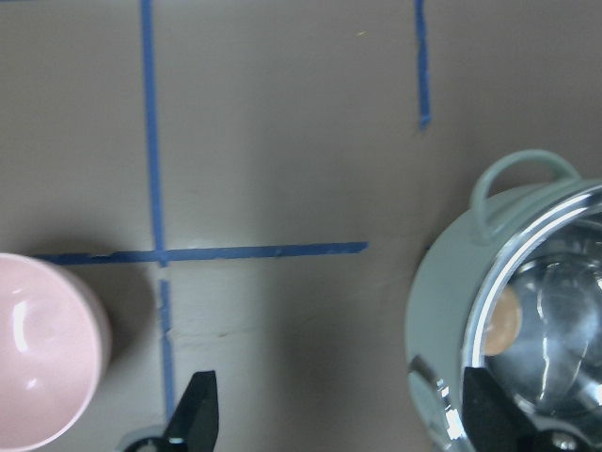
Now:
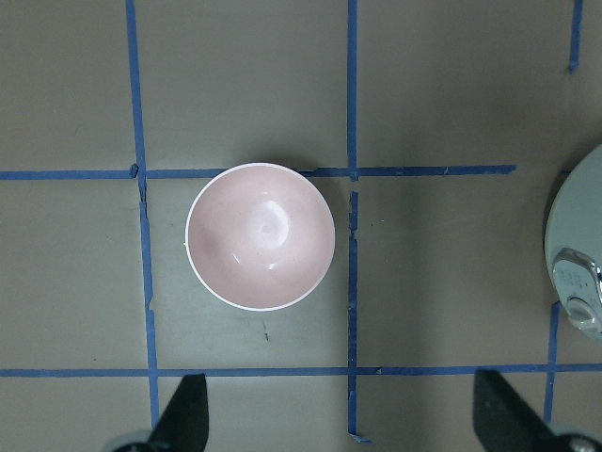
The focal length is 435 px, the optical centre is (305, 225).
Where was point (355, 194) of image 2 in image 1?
[164, 283]
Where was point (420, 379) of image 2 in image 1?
out of view
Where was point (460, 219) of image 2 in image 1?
[301, 312]
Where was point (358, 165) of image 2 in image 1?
[167, 247]
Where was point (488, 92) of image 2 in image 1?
[324, 154]
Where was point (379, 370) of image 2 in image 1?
out of view
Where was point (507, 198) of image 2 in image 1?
[359, 283]
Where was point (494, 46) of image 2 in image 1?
[327, 99]
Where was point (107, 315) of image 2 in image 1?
out of view
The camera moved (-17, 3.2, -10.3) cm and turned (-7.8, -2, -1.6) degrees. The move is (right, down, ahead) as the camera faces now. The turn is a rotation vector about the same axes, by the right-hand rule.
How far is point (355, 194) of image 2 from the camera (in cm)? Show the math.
Match in image 1: (164, 283)
Lens distortion: small
Without the rotation = (164, 283) rotated by (7.8, 2, 1.6) degrees = (181, 219)
Disparity in x = 181 − 355 = -174 px
Pixels from centre = 181 − 305 = -124 px
Depth = (focal length × move right − pixels from centre × move ahead) ÷ disparity = (435 × (-17) − (-124) × (-10.3)) ÷ (-174) = (-7395 − 1277.2) ÷ (-174) = -8672.2 ÷ (-174) = 49.8 cm
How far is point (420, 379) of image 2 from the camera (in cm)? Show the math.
Match in image 1: out of view, so can't triangulate
Depth ≈ 52.8 cm
